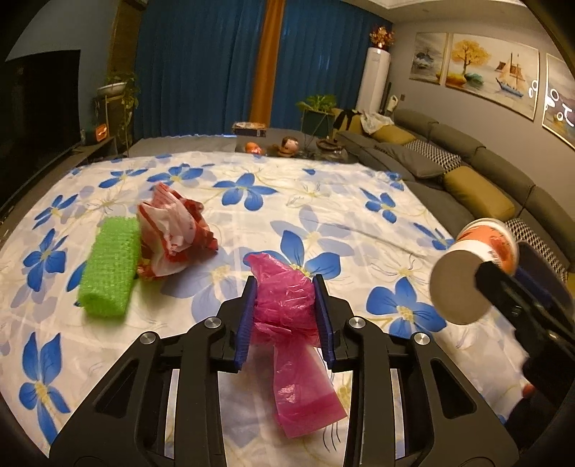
Tell me the depth offset from pixel 104,277 to pixel 214,267. In feet, please.
Answer: 0.2 ft.
Tell me the depth offset from pixel 365,328 to pixel 176,68. In feet, please.
Answer: 6.3 ft.
In this picture, how far from the camera is pixel 183,77? In feet, please.
Answer: 6.8 ft.
